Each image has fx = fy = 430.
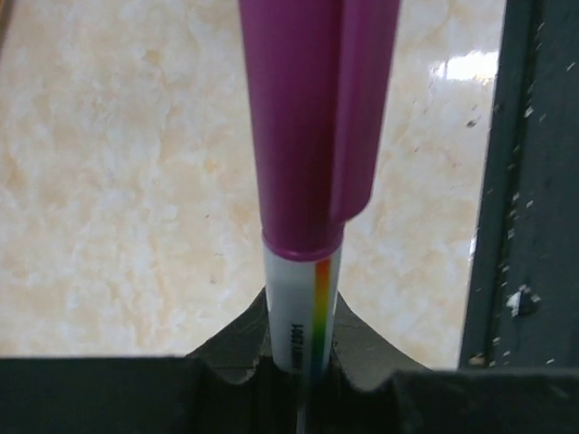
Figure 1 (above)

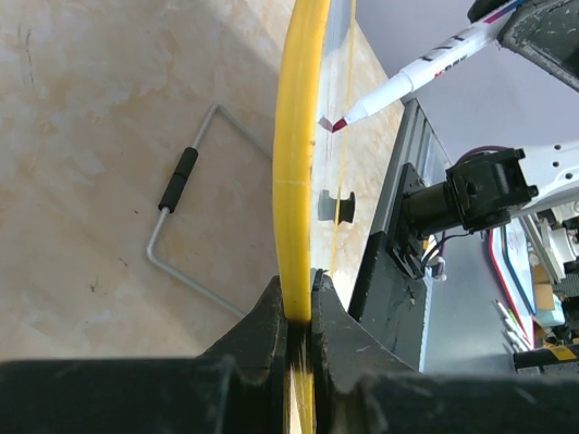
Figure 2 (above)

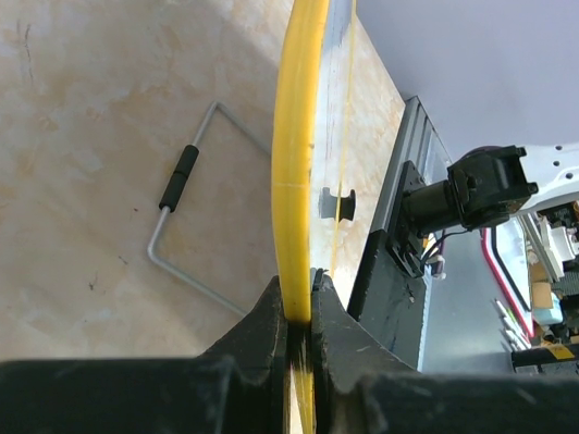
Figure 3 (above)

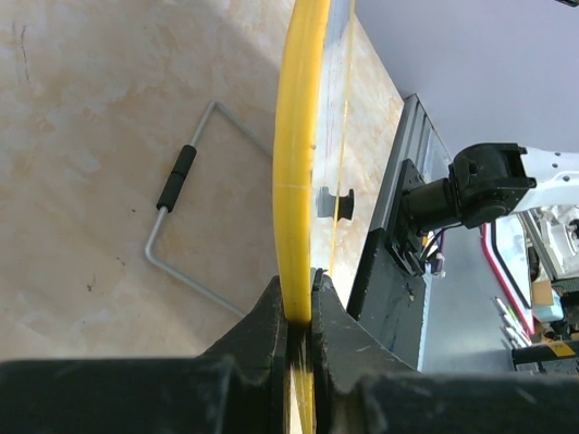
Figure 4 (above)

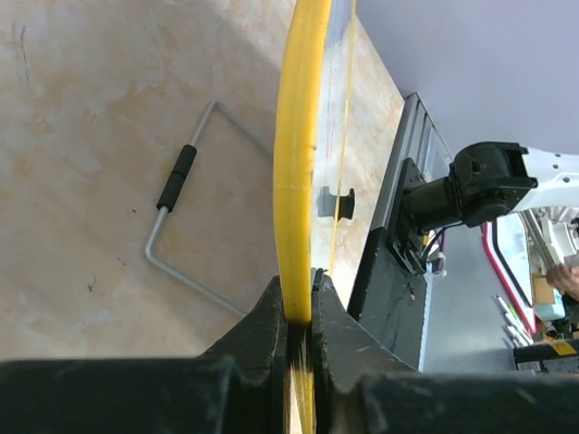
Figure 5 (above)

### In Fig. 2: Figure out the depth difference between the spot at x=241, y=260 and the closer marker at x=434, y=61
15.0 centimeters, approximately.

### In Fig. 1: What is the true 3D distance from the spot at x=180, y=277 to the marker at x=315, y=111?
I get 34.4 centimeters.

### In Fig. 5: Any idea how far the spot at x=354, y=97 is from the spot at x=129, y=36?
It's about 34.0 centimeters.

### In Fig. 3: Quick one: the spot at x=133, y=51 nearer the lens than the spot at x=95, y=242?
Nope.

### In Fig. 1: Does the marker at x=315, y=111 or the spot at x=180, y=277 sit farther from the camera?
It would be the spot at x=180, y=277.

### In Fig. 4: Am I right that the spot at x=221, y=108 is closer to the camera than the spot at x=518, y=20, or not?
Yep.

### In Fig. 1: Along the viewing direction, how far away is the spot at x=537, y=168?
Its depth is about 26.1 centimeters.

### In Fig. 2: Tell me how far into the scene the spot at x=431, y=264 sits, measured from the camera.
It's roughly 59.8 centimeters from the lens.

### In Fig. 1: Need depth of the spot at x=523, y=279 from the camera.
Somewhere near 26.4 centimeters.

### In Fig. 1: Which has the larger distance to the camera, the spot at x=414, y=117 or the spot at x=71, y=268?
The spot at x=71, y=268 is the more distant one.

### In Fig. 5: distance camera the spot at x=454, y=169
50.3 centimeters from the camera.

